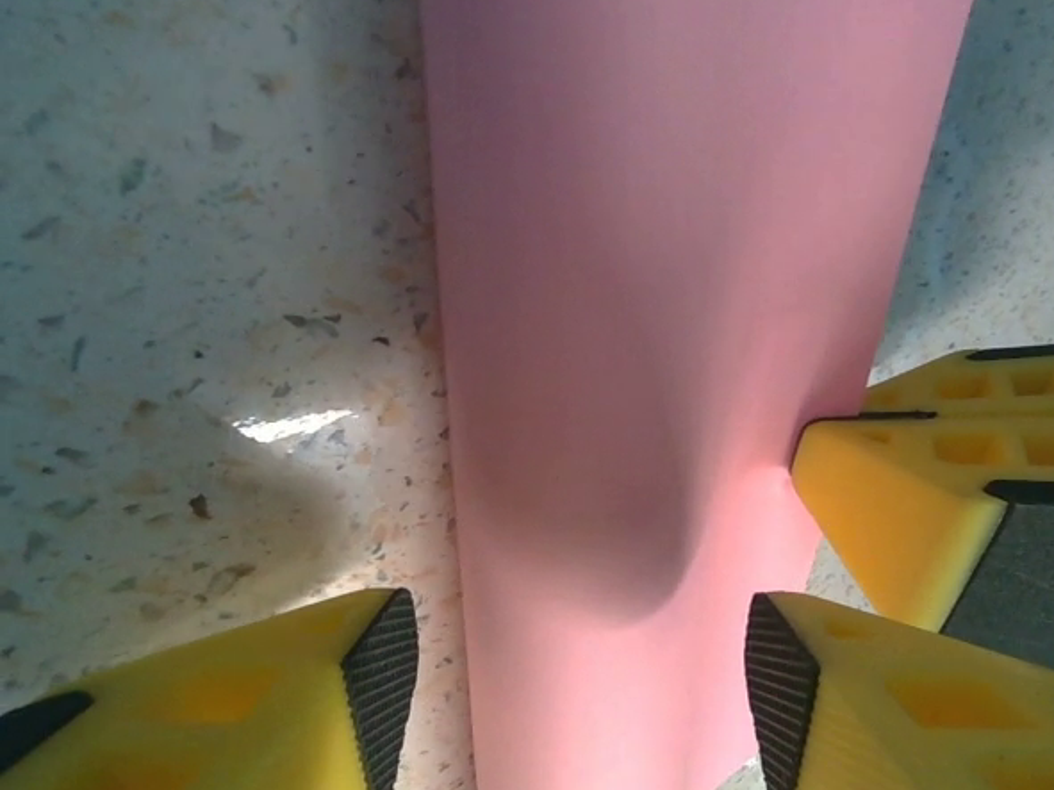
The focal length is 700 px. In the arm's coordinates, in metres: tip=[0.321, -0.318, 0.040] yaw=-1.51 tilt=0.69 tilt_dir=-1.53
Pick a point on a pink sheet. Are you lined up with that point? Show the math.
Pink sheet: at (683, 129)
Going straight down, the gripper lands at: (530, 575)
Offset right in the picture ≈ 0.020 m
Offset up in the picture ≈ 0.061 m
Picture right, in the arm's axes = (cos(yaw), sin(yaw)) = (cos(-1.51), sin(-1.51)) = (0.061, -0.998)
Picture up, in the arm's axes = (-sin(yaw), cos(yaw)) = (0.998, 0.061)
Move = offset right × picture right + offset up × picture up = 0.020 × (0.061, -0.998) + 0.061 × (0.998, 0.061) = (0.062, -0.016) m
Target = tip + move = (0.321, -0.318) + (0.062, -0.016) = (0.383, -0.334) m
Distance to move = √(0.062² + (-0.016)²) = 0.064 m
Lined up (within 0.02 m)? 0.064 ≥ 0.02, so no
